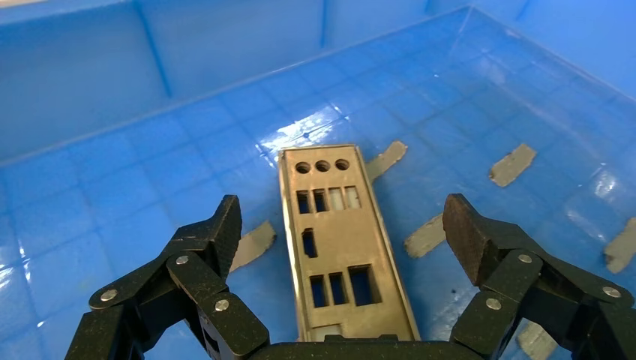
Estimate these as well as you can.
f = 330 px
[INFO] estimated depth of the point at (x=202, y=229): 12.8 cm
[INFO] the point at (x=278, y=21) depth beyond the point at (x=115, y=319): 15.7 cm
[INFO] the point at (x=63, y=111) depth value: 20.4 cm
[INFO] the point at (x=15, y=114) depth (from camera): 19.0 cm
